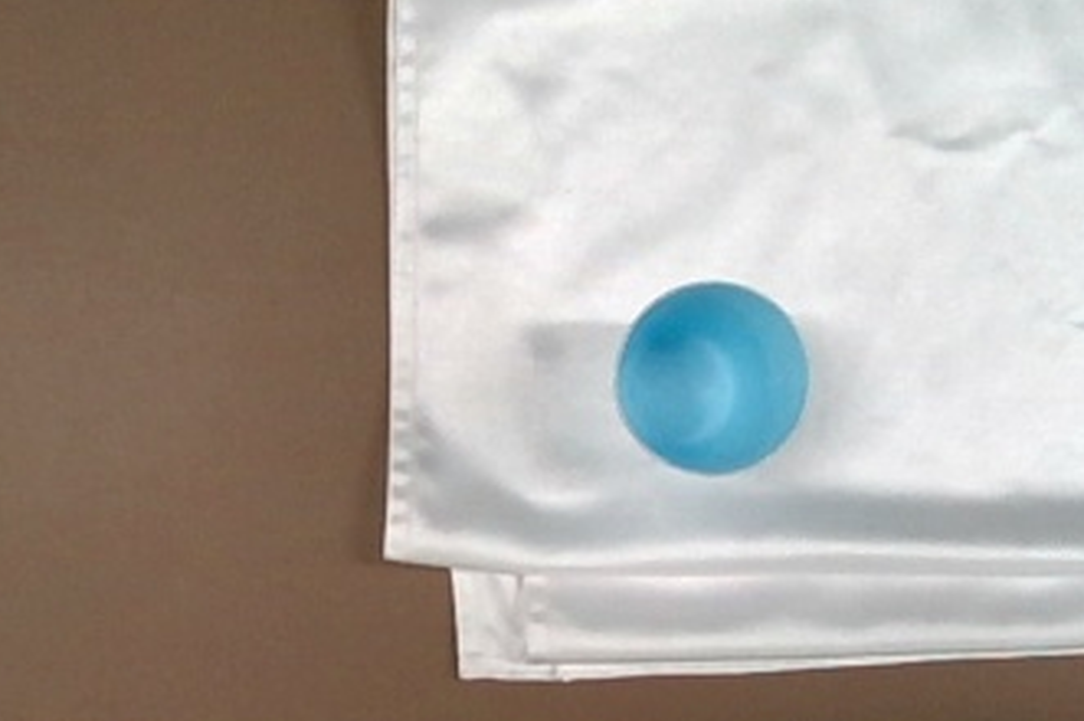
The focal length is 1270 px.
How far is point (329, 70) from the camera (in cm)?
57.6
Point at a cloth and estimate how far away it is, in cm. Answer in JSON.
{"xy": [1079, 132], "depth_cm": 56.4}
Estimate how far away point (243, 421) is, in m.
0.583
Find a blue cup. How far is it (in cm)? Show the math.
Pixel: (715, 375)
Endpoints: (628, 335), (798, 420)
Span in the image = sqrt((798 - 628)^2 + (420 - 335)^2) = 190 px
True span: about 7.3 cm
Distance from the camera = focal length * true span / span in the image = 1270 * 7.3 / 190 = 48.8 cm
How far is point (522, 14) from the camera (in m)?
0.562
